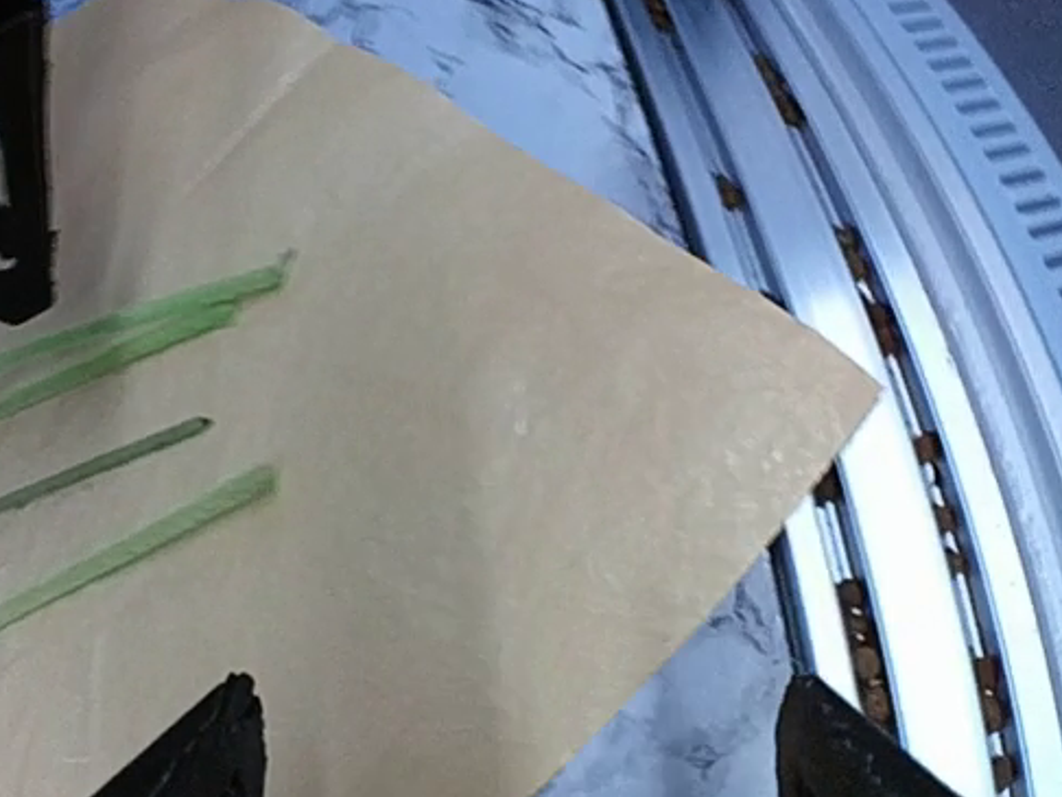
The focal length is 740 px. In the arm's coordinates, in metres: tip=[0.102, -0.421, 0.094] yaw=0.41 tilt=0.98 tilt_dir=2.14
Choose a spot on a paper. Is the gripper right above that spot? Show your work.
Paper: pixel (536, 429)
Where the gripper would land: (596, 724)
Error right in the picture: about -0.011 m
Error up in the picture: about 0.077 m
Picture right, in the arm's axes = (cos(yaw), sin(yaw)) = (cos(0.41), sin(0.41)) = (0.917, 0.399)
Picture up, in the arm's axes = (-sin(yaw), cos(yaw)) = (-0.399, 0.917)
Move = error right * picture right + error up * picture up = -0.011 * (0.917, 0.399) + 0.077 * (-0.399, 0.917) = (-0.041, 0.066) m
New position = tip + move = (0.102, -0.421) + (-0.041, 0.066) = (0.061, -0.355) m
Distance to move = sqrt((-0.041)^2 + 0.066^2) = 0.078 m
Lined up (within 0.02 m)? 0.078 >= 0.02, so no
